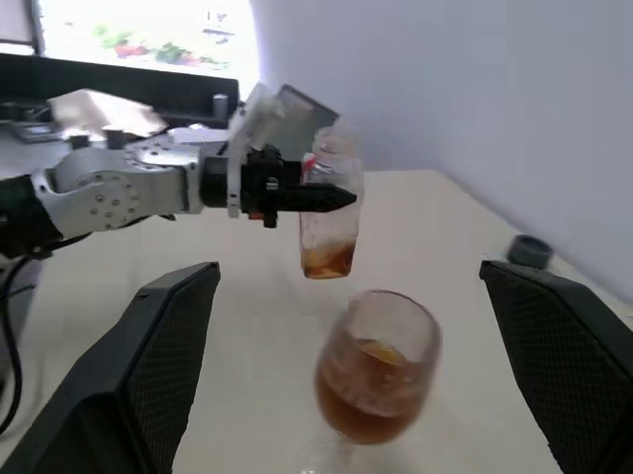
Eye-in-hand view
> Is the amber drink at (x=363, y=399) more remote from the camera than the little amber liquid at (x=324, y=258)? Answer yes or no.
no
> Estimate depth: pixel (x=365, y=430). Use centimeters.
22 centimeters.
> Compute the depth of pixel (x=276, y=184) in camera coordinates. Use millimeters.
About 341 millimeters from the camera.
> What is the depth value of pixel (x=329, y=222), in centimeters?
It's about 37 centimeters away.
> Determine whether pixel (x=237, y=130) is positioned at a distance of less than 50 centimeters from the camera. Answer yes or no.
yes
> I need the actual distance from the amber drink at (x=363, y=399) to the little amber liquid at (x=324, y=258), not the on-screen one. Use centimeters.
Around 19 centimeters, point to point.
